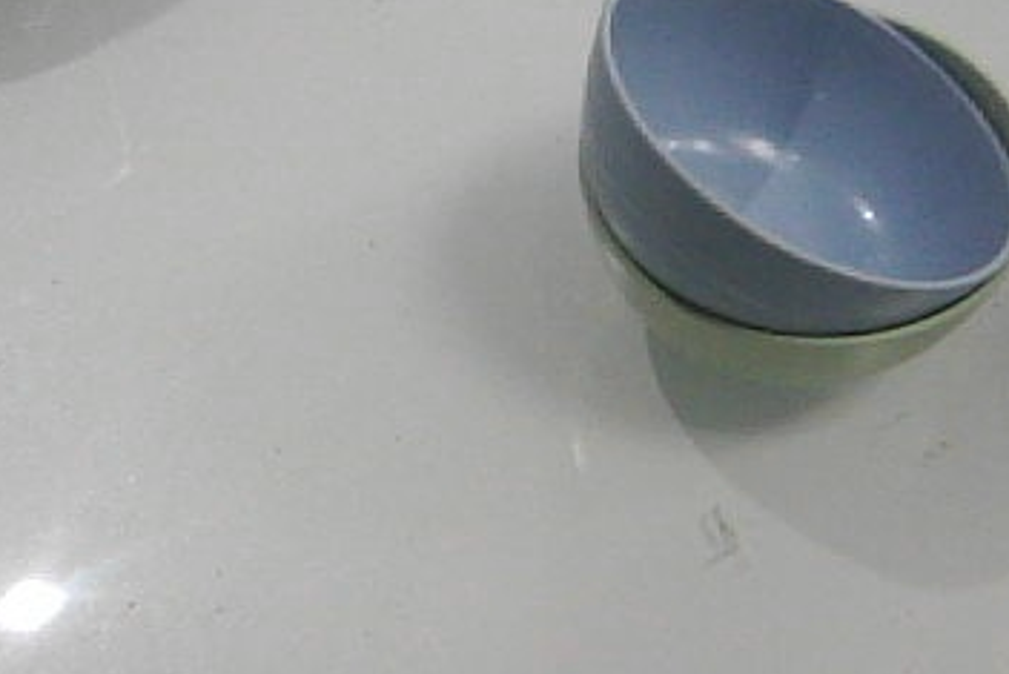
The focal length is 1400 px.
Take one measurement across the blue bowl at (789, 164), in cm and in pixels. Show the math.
Real size: about 12.7 cm
Opposite edges: (589, 73), (1008, 259)
Size in the image = sqrt((1008 - 589)^2 + (259 - 73)^2) = 458 px
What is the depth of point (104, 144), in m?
0.499
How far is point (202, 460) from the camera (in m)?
0.435
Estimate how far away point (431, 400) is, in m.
0.444
